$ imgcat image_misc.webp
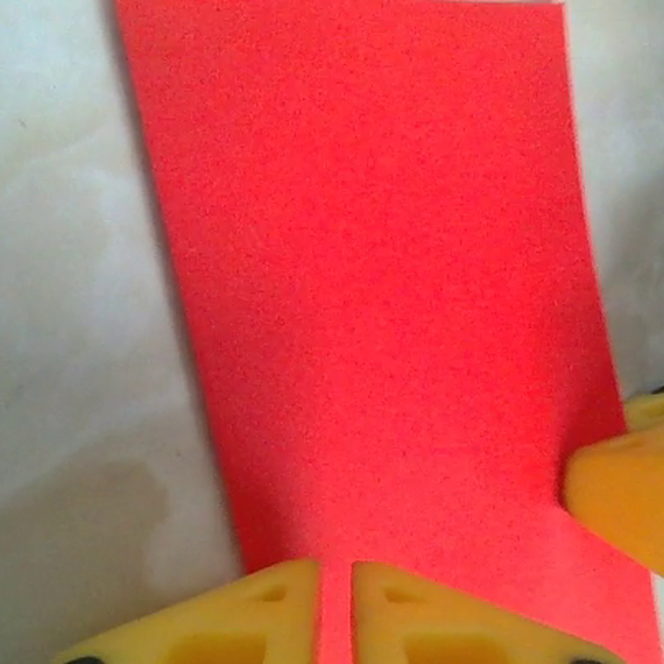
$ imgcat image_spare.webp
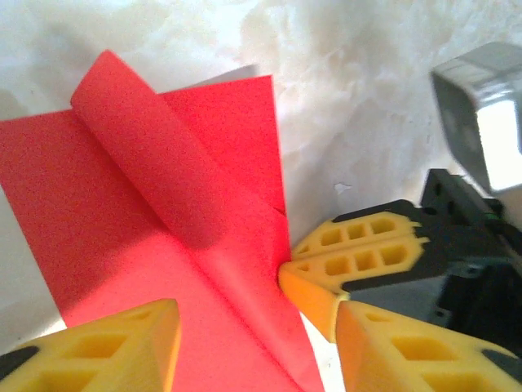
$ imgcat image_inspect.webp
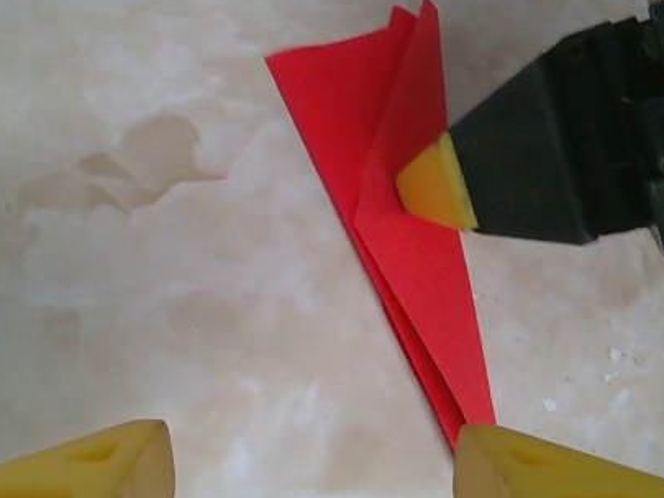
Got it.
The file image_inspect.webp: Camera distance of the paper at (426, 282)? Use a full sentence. The paper at (426, 282) has a depth from the camera of 0.239 m.
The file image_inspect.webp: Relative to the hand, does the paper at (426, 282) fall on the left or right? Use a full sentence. The lateral correction needed for the paper at (426, 282) is to the right.
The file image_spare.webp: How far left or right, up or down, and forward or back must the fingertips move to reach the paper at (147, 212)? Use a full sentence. Along the gripper's own axes, the paper at (147, 212) is offset from the fingertips by 0.038 m left, 0.019 m up and 0.027 m forward.
